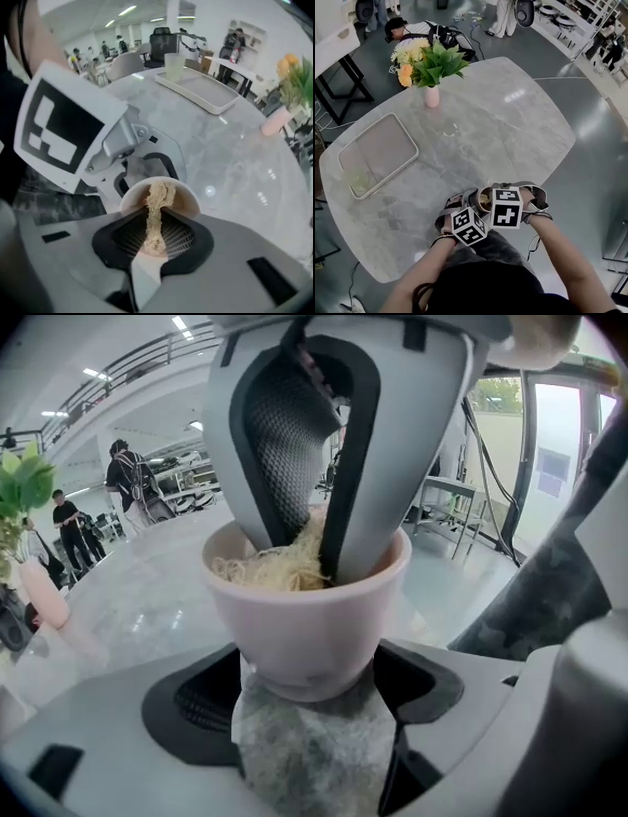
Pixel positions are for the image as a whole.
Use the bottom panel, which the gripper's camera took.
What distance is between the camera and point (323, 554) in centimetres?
7.4

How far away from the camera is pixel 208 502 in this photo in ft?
7.975

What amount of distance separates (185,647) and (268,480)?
0.151m

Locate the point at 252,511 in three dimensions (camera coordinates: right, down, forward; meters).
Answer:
(-0.028, -0.025, 0.069)

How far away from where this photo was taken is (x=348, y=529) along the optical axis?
6.1cm

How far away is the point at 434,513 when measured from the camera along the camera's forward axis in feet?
6.711

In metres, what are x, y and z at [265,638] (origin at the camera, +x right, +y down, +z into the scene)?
(-0.015, 0.023, 0.048)

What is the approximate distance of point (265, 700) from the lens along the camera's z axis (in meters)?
0.086

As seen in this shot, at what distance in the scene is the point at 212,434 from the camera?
0.050 meters

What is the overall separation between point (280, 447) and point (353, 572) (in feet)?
0.226

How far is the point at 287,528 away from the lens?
80mm

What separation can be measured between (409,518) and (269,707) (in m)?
2.937

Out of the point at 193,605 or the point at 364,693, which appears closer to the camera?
the point at 364,693

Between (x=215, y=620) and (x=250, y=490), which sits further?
(x=215, y=620)

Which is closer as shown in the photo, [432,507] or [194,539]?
[194,539]

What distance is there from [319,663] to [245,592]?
0.126 ft

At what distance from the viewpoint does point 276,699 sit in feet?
0.286
